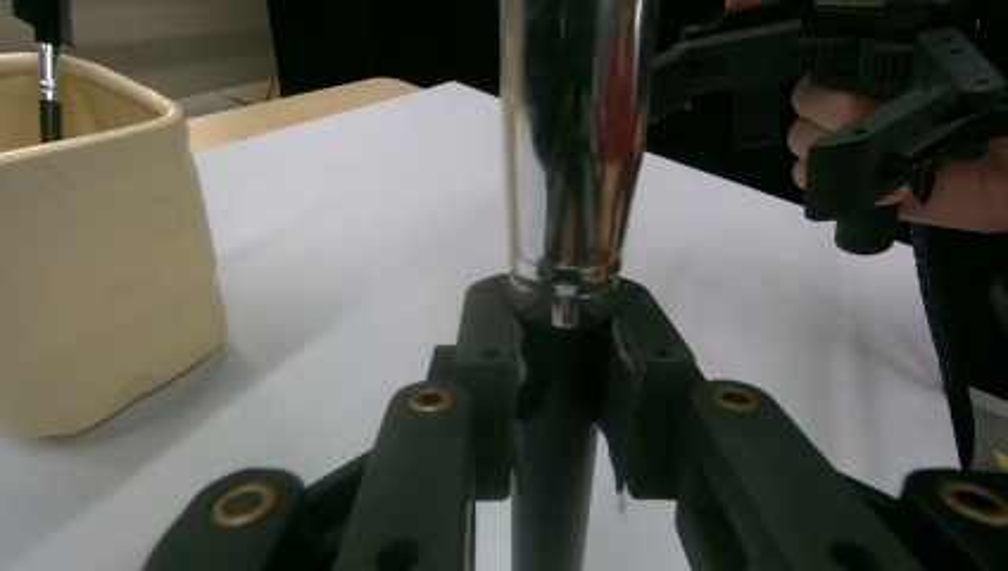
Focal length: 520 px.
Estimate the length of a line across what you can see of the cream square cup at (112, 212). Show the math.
True size: about 12.5 cm
Edges: (112, 72), (112, 415)
Size in the image = 415 - 72 = 343 px
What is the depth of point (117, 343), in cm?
17.8
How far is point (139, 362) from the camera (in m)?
0.19
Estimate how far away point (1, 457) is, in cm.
17.8
